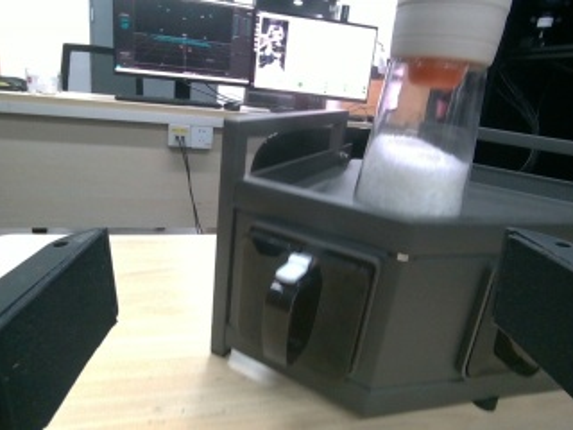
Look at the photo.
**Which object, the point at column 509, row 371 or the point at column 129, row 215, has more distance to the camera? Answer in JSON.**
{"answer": "point at column 129, row 215"}

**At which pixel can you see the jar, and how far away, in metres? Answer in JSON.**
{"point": [432, 108], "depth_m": 0.22}

